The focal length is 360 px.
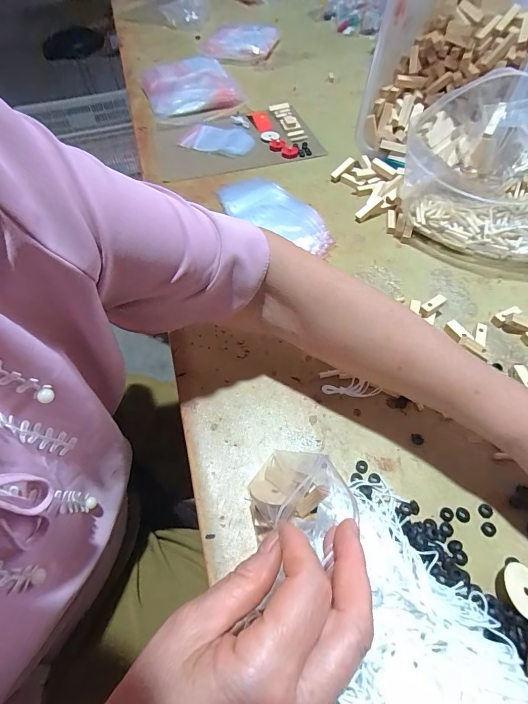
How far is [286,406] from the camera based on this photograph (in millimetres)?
348

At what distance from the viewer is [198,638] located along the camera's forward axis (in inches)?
5.98

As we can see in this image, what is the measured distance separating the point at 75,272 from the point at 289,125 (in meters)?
0.60

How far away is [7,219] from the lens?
0.18 meters

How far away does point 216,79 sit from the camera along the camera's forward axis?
2.365 feet

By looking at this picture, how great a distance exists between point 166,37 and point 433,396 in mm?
1289

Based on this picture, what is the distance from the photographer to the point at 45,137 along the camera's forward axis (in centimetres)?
20.1

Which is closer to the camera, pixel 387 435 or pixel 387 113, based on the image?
pixel 387 435

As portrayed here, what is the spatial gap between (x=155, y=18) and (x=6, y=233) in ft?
4.31

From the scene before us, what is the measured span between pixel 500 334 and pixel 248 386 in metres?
0.28

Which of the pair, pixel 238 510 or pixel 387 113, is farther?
pixel 387 113

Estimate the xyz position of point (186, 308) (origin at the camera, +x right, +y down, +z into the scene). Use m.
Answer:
(-0.062, -0.035, 0.286)

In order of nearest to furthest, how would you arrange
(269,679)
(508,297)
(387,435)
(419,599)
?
1. (269,679)
2. (419,599)
3. (387,435)
4. (508,297)

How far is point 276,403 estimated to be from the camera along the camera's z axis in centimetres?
35.0

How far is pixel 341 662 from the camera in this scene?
0.15 metres

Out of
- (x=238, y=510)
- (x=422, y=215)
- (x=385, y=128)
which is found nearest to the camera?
(x=238, y=510)

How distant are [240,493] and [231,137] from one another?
2.059 ft

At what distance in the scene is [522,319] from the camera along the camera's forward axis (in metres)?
0.38

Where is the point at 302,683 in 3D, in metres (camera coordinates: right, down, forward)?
(0.015, 0.130, 0.140)

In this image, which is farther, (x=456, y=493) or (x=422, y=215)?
(x=422, y=215)

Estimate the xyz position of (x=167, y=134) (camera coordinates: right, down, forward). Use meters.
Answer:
(-0.180, -0.405, 0.666)

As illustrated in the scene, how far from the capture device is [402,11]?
483 millimetres

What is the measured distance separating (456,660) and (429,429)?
165 mm
